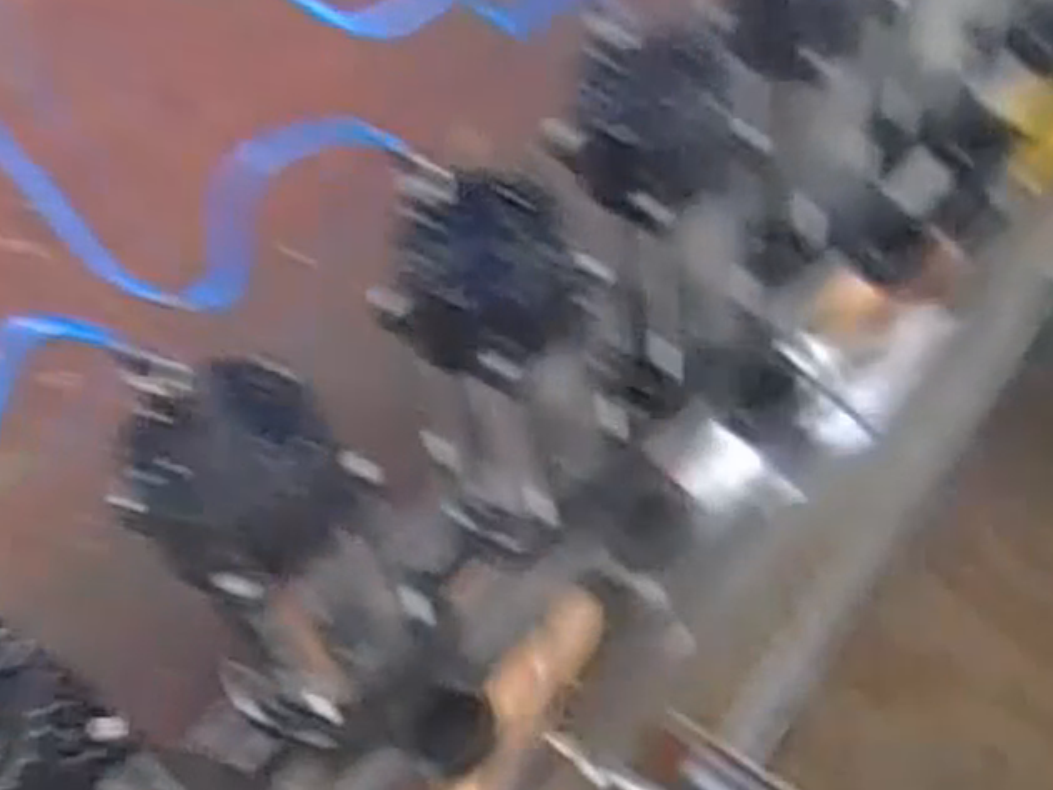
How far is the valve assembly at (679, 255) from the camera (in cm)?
73.8
